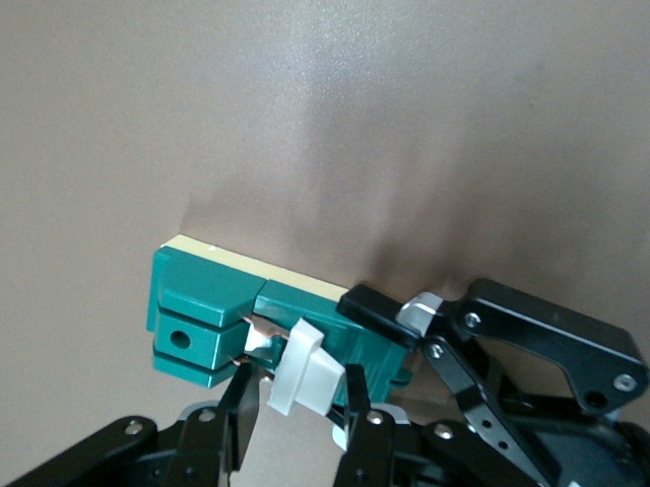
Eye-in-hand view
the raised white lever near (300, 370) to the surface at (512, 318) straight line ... 0.08 metres
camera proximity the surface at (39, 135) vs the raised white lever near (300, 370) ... the raised white lever near (300, 370)
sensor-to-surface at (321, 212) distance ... 0.18 metres
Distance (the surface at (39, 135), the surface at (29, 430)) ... 0.20 metres
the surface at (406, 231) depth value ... 0.17 metres
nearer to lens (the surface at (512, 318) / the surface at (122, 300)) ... the surface at (512, 318)
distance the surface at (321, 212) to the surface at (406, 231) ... 0.04 metres
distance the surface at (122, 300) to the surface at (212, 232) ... 0.07 metres
